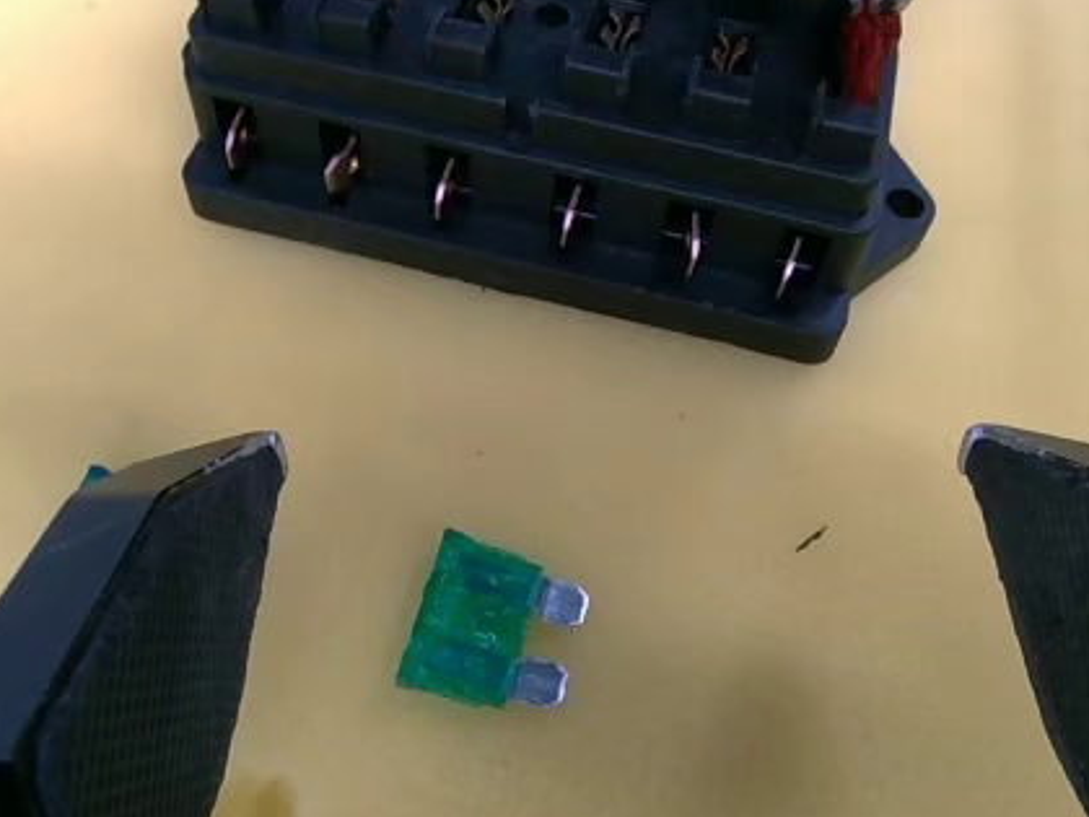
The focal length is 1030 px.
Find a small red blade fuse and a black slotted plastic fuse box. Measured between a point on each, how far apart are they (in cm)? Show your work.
Small red blade fuse: pixel (862, 58), depth ~ 12.0 cm
Black slotted plastic fuse box: pixel (530, 133), depth ~ 13.2 cm
Offset across the image ~ 3.9 cm
Depth offset = 13.2 - 12.0 = 1.2 cm
Distance = sqrt(offset across the image**2 + depth offset**2) = sqrt(3.9**2 + 1.2**2) = 4.1 cm
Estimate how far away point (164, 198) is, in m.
0.154
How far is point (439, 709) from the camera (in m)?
0.114
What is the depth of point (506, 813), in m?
0.109
